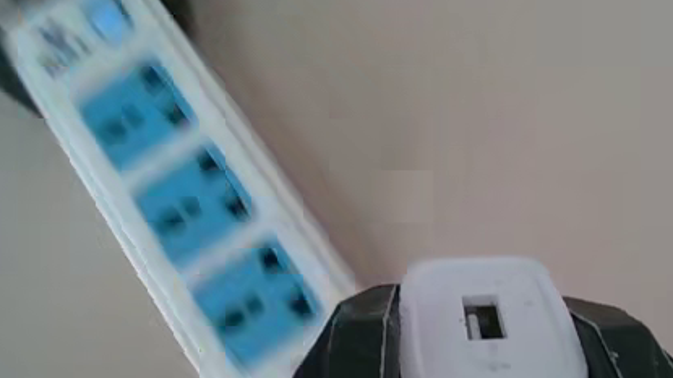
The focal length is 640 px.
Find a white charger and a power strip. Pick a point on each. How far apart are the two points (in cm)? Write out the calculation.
White charger: at (492, 357), depth ≈ 7.9 cm
Power strip: at (244, 276), depth ≈ 20.4 cm
Gap in the image plane ≈ 6.6 cm
Depth gap = 20.4 − 7.9 = 12.5 cm
Total distance = √(gap in the image plane² + depth gap²) = √(6.6² + 12.5²) = 14.1 cm
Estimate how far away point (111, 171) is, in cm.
21.4
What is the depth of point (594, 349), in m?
0.080
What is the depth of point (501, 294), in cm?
8.9
